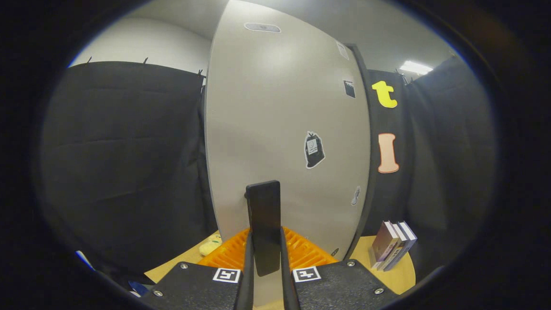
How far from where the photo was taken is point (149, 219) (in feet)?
2.46

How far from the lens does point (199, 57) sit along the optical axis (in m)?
1.49

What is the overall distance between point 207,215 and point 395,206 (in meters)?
1.40

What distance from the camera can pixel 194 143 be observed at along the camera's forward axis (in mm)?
1170

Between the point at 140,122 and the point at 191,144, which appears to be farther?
the point at 191,144

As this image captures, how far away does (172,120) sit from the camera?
3.307 feet

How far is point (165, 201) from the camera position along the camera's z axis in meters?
0.90

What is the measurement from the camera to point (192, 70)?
4.579 feet

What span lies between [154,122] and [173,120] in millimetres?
174

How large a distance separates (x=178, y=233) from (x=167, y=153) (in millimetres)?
726

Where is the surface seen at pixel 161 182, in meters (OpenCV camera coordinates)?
(-0.817, 0.213, 0.887)

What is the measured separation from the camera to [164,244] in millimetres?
783

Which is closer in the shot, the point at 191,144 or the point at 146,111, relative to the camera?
the point at 146,111

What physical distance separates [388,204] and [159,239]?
5.351 feet

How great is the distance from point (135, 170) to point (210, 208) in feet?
2.26

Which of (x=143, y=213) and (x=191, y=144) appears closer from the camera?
(x=143, y=213)

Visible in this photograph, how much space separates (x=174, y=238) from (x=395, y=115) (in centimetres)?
185.4

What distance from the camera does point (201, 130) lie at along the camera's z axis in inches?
49.09

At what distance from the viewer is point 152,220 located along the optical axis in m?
0.76

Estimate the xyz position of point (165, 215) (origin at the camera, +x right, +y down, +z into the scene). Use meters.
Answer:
(-0.812, 0.508, 0.868)

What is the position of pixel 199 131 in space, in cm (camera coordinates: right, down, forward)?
(-65.1, -23.8, 122.3)
